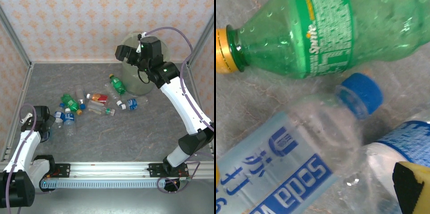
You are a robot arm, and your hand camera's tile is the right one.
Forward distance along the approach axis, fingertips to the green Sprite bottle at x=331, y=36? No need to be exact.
4 cm

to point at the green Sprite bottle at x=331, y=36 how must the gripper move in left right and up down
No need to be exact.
right: 2 cm; up: 6 cm

